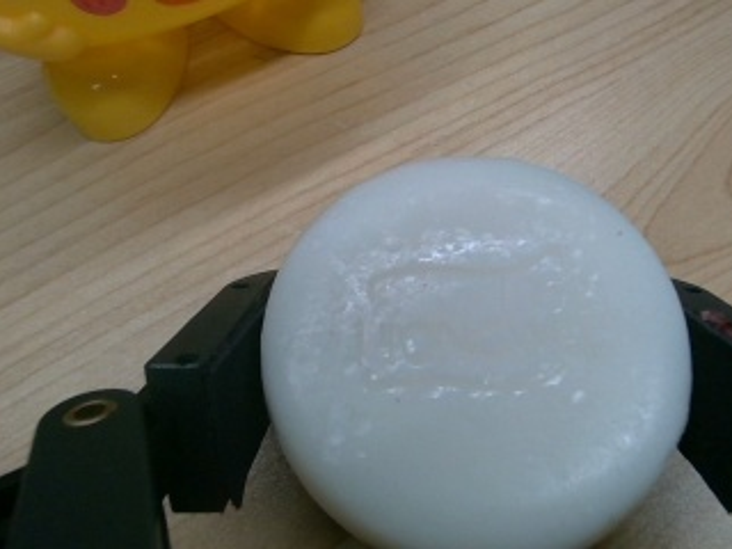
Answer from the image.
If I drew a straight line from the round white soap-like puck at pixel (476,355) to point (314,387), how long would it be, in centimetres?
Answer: 2.1 centimetres
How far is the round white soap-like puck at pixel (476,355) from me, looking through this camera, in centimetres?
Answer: 6.2 centimetres
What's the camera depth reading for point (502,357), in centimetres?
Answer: 6.2 centimetres
